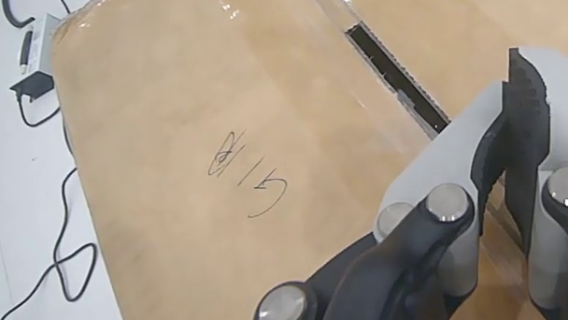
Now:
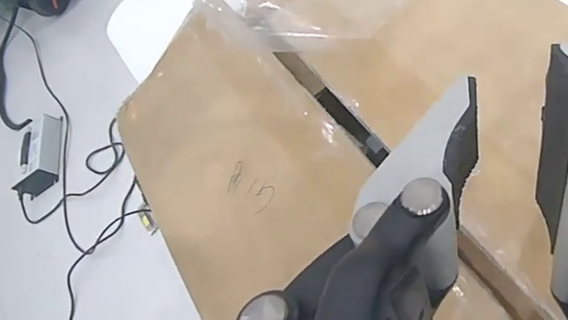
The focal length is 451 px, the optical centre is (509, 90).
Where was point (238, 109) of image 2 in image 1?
[228, 44]
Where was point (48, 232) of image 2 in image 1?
[45, 137]
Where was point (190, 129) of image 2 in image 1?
[154, 67]
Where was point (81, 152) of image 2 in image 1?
hidden
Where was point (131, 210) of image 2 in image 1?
hidden
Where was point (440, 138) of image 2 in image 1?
moved
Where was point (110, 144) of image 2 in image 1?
hidden
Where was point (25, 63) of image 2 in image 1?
out of view
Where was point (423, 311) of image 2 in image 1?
on the gripper
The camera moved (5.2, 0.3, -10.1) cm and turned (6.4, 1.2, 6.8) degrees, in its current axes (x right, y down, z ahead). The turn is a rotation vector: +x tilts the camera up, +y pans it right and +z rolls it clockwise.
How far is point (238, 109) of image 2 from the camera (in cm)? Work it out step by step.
Match in image 1: (228, 44)
Lens distortion: small
Corrected for the turn = (228, 44) rotated by (-6.4, -1.2, -6.8) degrees = (214, 129)
Shift in x = 214 - 238 = -24 px
Pixels from centre = 214 - 509 = -295 px
Depth = (focal length * move right - pixels from centre * move ahead) / shift = (451 * 5.2 - (-295) * (-10.1)) / (-24) = (2345.2 - 2979.5) / (-24) = -634.3 / (-24) = 26.4 cm
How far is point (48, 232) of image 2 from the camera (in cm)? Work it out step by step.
Match in image 1: (45, 137)
Lens distortion: too large to triangulate
Depth by eye: about 131.1 cm
